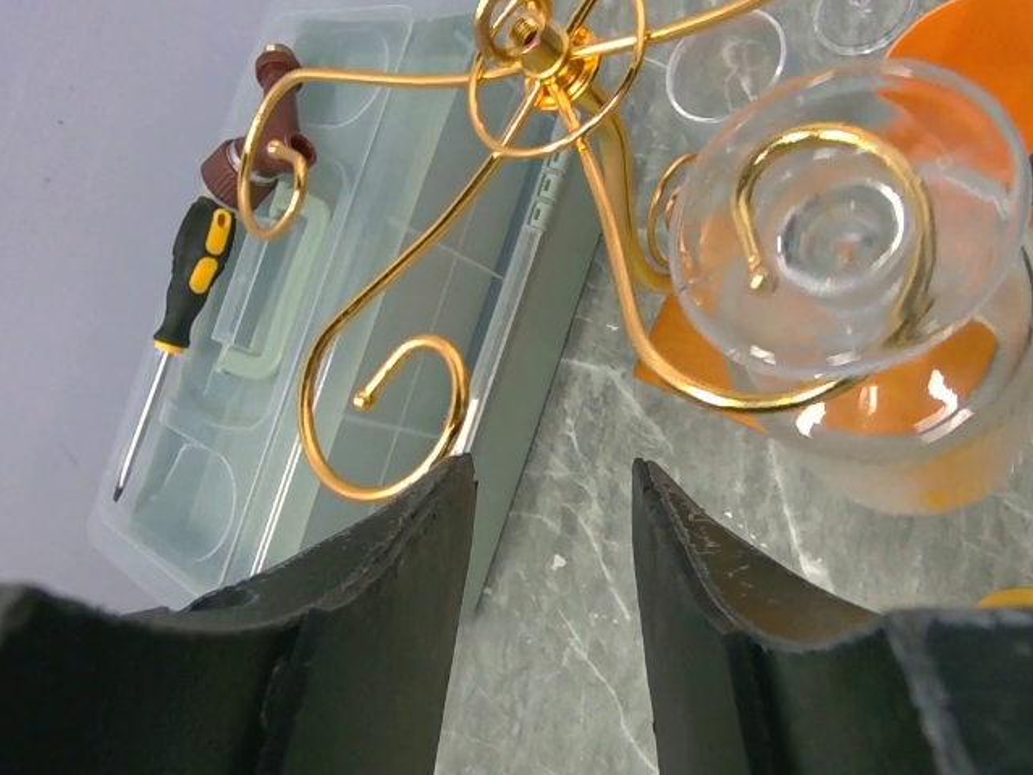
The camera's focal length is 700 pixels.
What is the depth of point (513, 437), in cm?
51.0
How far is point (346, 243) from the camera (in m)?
0.39
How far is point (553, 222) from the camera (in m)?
0.46
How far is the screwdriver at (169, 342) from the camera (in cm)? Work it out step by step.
Actual span ≈ 19.8 cm
Endpoints: (117, 501), (216, 203)
Apparent span = √((216 − 117)² + (501 − 203)²) = 314 px
Depth = focal length × actual span / apparent span = 700 × 19.8 / 314 = 44.1 cm
